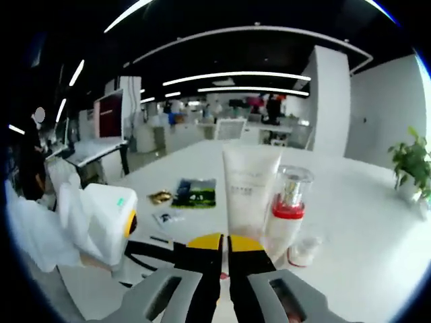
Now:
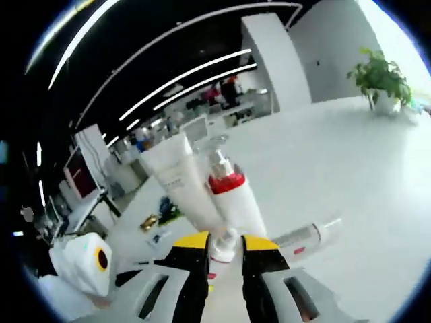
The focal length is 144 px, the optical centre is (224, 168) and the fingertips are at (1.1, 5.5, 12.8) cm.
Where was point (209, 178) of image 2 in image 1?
[277, 201]
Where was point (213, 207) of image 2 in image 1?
[263, 224]
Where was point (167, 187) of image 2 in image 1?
[234, 189]
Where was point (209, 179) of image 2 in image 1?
[276, 202]
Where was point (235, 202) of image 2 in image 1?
[286, 230]
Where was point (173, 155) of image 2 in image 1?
[259, 167]
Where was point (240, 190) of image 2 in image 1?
[296, 222]
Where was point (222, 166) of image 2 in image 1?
[292, 196]
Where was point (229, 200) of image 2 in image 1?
[282, 227]
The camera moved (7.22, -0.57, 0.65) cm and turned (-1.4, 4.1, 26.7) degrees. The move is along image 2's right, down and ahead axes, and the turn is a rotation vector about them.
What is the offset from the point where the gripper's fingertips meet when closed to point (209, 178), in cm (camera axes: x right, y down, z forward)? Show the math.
In image 1: (277, 201)
Lens distortion: small
Without the rotation = (277, 201) rotated by (1.4, -4.1, -26.7) degrees = (274, 172)
Parallax in x = 274 − 209 = 65 px
Pixels from centre = 274 − 224 = 50 px
Depth = (focal length × move right − pixels from centre × move ahead) / parallax = (144 × 7.22 − 50 × 0.65) / 65 = (1039.68 − 32.5) / 65 = 1007.18 / 65 = 15.5 cm
Right of the camera = (x − centre x) × depth / focal length = (209 − 224) × 15.5 / 144 = -1.6 cm
Down from the camera = (y − centre y) × depth / focal length = (178 − 168) × 15.5 / 144 = 1.1 cm
From the fingertips = (right, down, depth) − fingertips = (-1.6, 1.1, 15.5) − (1.1, 5.5, 12.8) = (-2.7, -4.4, 2.7) cm
Is that point where the fingertips would close? no
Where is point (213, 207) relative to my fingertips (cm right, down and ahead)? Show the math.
In image 1: (263, 224)
Lens distortion: too large to triangulate
Estimated depth ≈ 16.4 cm
Right of the camera ≈ -1.3 cm
Down from the camera ≈ 4.6 cm
From the fingertips = (right, down, depth) − fingertips = (-1.3, 4.6, 16.4) − (1.1, 5.5, 12.8) = (-2.4, -0.9, 3.6) cm
Is that point where the fingertips would close? no
